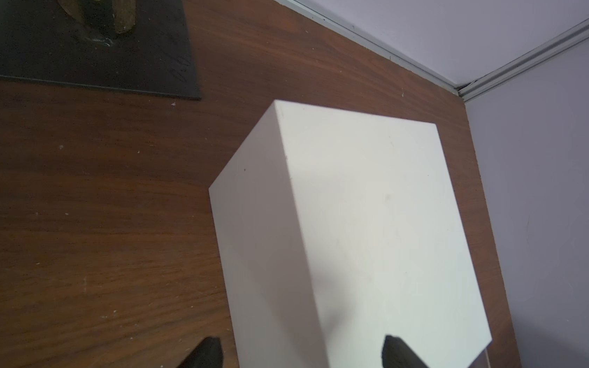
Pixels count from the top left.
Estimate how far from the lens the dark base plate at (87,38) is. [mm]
209 millimeters
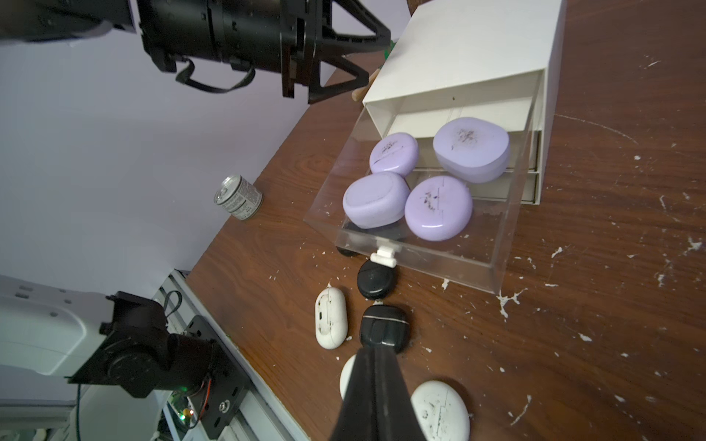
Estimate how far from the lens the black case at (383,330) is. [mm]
259 millimeters
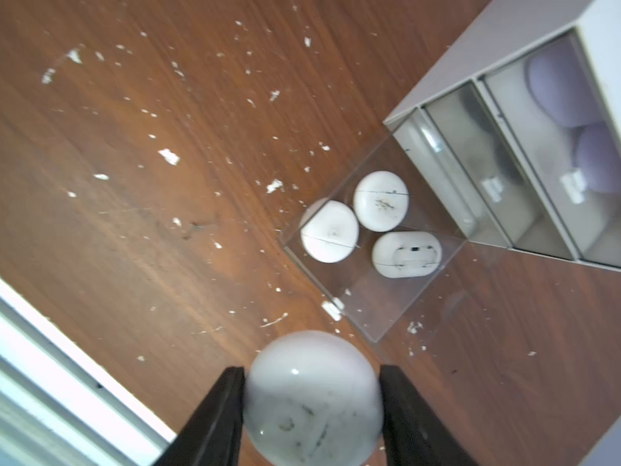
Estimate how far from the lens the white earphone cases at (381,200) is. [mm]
235 millimeters
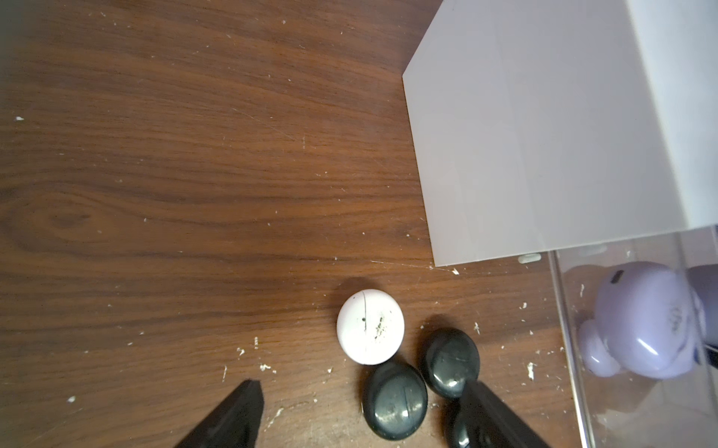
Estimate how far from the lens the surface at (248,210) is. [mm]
181 millimeters
